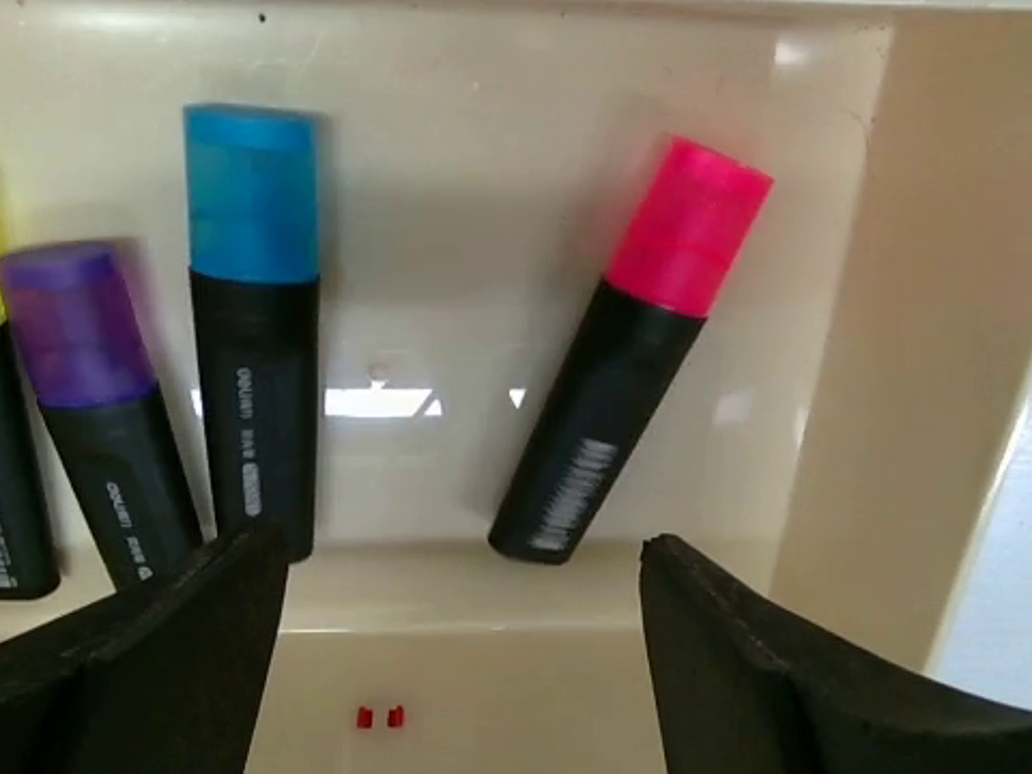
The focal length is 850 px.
> Test: the purple cap at (78, 340) width greater than 5 cm? (Y/N)
N
> how long is the thing, the pink-capped marker at (648, 312)
Give it in centimetres. Number only.
10.3
> Verify: width of the pink-capped marker at (648, 312) > 0.9 cm? (Y/N)
Y
> 4 cm: is the blue cap at (250, 158) wider than that? (Y/N)
N
